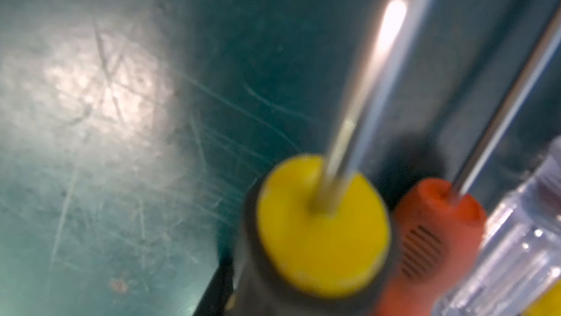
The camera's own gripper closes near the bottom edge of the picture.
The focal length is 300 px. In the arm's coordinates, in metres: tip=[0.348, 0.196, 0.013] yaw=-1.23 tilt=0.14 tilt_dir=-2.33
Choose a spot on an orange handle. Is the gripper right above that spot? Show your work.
Orange handle: pixel (441, 227)
Going straight down, the gripper lands at: (260, 281)
Gap right in the picture ~ 0.037 m
Gap up in the picture ~ 0.044 m
Picture right, in the arm's axes = (cos(yaw), sin(yaw)) = (cos(-1.23), sin(-1.23)) = (0.334, -0.942)
Picture up, in the arm's axes = (-sin(yaw), cos(yaw)) = (0.942, 0.334)
Move = gap right * picture right + gap up * picture up = 0.037 * (0.334, -0.942) + 0.044 * (0.942, 0.334) = (0.054, -0.020) m
New position = tip + move = (0.348, 0.196) + (0.054, -0.020) = (0.402, 0.176) m
Distance to move = sqrt(0.054**2 + (-0.020)**2) = 0.058 m
Lined up (within 0.02 m)? 0.058 >= 0.02, so no
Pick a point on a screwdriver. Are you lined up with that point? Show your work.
Screwdriver: pixel (547, 218)
Going straight down, the gripper lands at: (260, 281)
Gap right in the picture ~ 0.065 m
Gap up in the picture ~ 0.042 m
Picture right, in the arm's axes = (cos(yaw), sin(yaw)) = (cos(-1.23), sin(-1.23)) = (0.334, -0.942)
Picture up, in the arm's axes = (-sin(yaw), cos(yaw)) = (0.942, 0.334)
Move = gap right * picture right + gap up * picture up = 0.065 * (0.334, -0.942) + 0.042 * (0.942, 0.334) = (0.061, -0.047) m
New position = tip + move = (0.348, 0.196) + (0.061, -0.047) = (0.409, 0.149) m
Distance to move = sqrt(0.061**2 + (-0.047)**2) = 0.077 m
Lined up (within 0.02 m)? 0.077 >= 0.02, so no
